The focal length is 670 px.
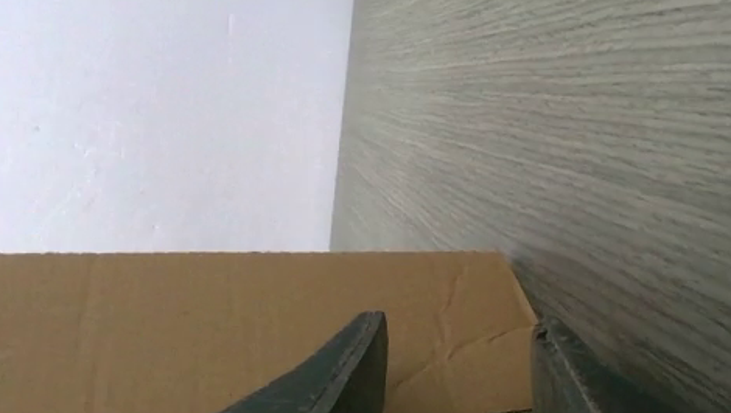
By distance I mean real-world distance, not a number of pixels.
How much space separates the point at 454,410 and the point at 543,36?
0.107 meters

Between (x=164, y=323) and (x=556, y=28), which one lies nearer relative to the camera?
(x=164, y=323)

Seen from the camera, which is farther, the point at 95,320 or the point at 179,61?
the point at 179,61

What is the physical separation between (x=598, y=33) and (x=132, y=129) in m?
0.570

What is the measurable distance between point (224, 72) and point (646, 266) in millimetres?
579

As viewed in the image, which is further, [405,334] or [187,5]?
[187,5]

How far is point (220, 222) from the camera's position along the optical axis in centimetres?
68.7

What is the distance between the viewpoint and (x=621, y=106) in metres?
0.143

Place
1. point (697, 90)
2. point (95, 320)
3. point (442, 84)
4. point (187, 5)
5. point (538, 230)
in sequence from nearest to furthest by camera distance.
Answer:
point (697, 90) < point (95, 320) < point (538, 230) < point (442, 84) < point (187, 5)

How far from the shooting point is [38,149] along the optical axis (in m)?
0.653

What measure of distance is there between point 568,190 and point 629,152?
2.9 cm

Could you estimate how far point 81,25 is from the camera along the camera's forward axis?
637 millimetres

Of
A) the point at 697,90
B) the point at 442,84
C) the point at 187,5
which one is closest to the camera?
the point at 697,90

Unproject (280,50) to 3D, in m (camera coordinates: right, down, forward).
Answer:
(-0.076, -0.146, 0.661)

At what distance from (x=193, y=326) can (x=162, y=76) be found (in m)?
0.541

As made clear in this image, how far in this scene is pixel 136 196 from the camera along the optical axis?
67.2cm

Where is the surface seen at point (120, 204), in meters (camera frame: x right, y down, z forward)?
(-0.226, -0.001, 0.672)

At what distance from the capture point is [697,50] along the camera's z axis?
11.7 centimetres

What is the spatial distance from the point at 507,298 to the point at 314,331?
5.4cm

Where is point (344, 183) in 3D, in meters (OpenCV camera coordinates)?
(-0.015, -0.018, 0.560)

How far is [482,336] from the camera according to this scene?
162 millimetres

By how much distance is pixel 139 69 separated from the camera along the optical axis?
25.58 inches

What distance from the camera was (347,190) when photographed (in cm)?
53.3
